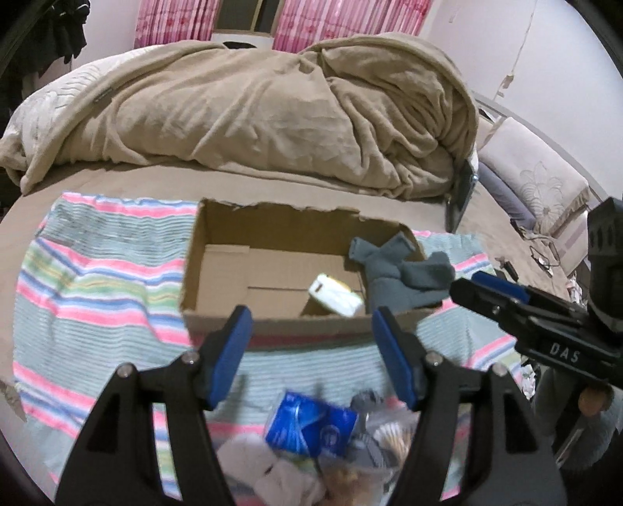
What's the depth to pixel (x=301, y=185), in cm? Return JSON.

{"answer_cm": 46.3}

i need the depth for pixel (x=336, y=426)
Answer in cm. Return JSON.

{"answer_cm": 17.0}

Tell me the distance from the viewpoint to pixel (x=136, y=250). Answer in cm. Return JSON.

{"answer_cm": 25.1}

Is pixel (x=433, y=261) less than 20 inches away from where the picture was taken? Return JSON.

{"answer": true}

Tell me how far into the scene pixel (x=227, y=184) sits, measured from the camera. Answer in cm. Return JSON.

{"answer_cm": 40.4}

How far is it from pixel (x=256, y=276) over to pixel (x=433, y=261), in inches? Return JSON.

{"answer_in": 7.9}

